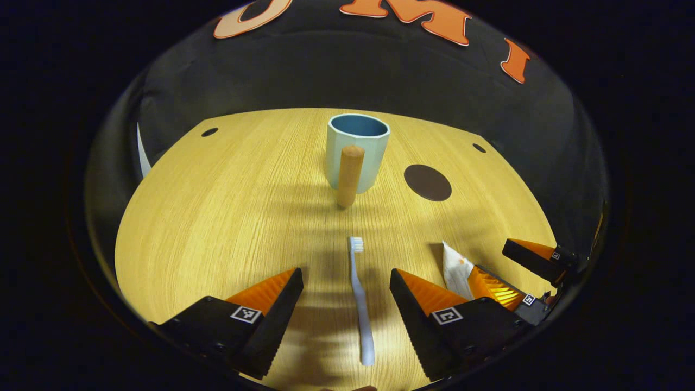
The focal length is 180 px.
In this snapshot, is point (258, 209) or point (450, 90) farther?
point (450, 90)

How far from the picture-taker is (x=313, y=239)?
20.0cm

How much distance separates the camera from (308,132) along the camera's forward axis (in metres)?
0.373

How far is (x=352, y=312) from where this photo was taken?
145 mm

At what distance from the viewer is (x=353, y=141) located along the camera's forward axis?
18.3cm

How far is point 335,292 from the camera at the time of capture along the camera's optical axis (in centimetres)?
15.9

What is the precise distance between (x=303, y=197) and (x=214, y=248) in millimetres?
152

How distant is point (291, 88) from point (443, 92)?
483mm

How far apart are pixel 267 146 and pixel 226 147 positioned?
0.117 metres

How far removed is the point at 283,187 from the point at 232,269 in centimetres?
15.3

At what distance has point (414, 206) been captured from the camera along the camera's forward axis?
25.4cm

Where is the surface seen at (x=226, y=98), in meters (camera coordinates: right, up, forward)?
(-0.412, 0.390, 0.384)

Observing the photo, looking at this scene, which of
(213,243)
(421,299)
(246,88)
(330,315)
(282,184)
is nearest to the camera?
(421,299)

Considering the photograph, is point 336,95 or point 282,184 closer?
point 282,184

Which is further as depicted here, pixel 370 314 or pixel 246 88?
pixel 246 88

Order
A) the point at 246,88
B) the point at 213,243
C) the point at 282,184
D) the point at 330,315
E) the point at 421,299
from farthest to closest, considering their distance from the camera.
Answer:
the point at 246,88
the point at 282,184
the point at 213,243
the point at 330,315
the point at 421,299

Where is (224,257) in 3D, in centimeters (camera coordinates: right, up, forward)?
(-15.3, -8.1, 16.6)

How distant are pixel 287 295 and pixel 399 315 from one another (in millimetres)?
125

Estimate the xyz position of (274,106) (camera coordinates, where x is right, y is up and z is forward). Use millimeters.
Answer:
(-240, 349, 460)

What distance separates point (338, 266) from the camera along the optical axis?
0.180 m

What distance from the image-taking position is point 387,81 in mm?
402

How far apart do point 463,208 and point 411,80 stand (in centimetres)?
44.8

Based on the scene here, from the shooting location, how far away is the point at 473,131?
532mm
